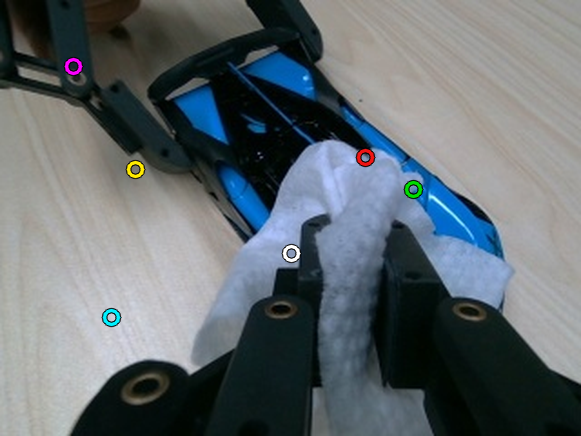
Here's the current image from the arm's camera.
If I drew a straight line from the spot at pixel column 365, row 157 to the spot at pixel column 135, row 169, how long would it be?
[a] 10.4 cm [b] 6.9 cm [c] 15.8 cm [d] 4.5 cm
a
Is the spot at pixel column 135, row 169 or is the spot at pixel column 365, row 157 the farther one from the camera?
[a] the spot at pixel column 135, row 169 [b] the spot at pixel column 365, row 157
a
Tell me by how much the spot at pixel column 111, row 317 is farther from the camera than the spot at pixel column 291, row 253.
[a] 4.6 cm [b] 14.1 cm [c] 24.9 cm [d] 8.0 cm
a
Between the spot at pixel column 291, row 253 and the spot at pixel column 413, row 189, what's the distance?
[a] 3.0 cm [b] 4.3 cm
b
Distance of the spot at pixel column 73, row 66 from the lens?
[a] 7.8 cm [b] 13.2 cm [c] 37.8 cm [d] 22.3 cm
b
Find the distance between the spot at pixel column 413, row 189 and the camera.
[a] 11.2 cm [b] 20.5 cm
a
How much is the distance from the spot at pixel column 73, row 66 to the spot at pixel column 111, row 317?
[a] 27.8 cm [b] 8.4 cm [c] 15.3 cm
b
